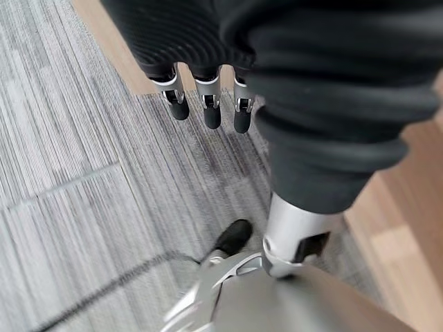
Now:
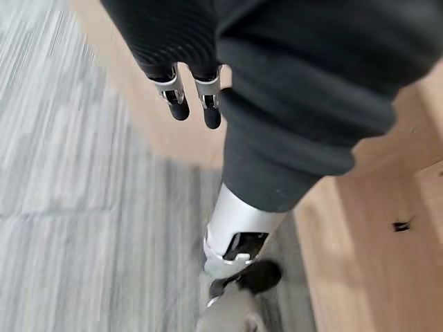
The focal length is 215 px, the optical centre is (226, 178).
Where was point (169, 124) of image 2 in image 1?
hidden
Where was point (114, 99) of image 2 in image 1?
[62, 52]
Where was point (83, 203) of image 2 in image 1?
[88, 166]
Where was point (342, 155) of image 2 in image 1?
on the gripper
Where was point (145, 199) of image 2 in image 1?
[145, 142]
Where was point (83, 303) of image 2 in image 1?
[134, 244]
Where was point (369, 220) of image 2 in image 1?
hidden
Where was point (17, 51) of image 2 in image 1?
out of view
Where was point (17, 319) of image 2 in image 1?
[80, 280]
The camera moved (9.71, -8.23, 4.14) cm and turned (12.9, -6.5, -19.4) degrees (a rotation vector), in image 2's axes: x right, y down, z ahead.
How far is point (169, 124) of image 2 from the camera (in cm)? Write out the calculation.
Same point in image 1: hidden, so can't triangulate
Depth ≈ 46.9 cm
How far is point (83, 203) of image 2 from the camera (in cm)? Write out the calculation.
Same point in image 1: (88, 166)
Lens distortion: small
Corrected for the turn = (88, 166) rotated by (-12.9, 6.5, 19.4) degrees = (124, 175)
Parallax in x = 124 - 83 = 41 px
Pixels from centre = 124 - 226 = -102 px
Depth = (focal length * move right - pixels from centre * move ahead) / parallax = (215 * 9.71 - (-102) * 4.14) / 41 = (2087.65 - (-422.28)) / 41 = 2509.93 / 41 = 61.2 cm
